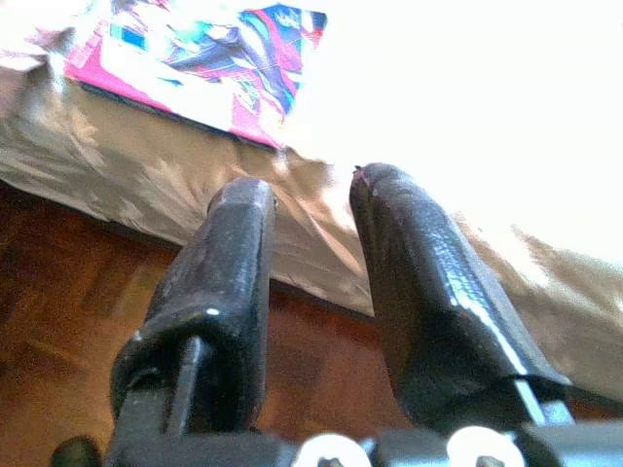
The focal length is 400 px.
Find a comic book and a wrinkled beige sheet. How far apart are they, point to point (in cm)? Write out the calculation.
Comic book: at (219, 65), depth ≈ 35.8 cm
Wrinkled beige sheet: at (509, 135), depth ≈ 35.9 cm
Gap across the image ≈ 27.4 cm
Depth gap = 35.9 − 35.8 = 0.1 cm
Total distance = √(gap across the image² + depth gap²) = √(27.4² + 0.1²) = 27.4 cm
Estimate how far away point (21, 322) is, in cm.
84.1
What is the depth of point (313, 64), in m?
0.366
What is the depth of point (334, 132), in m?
0.354
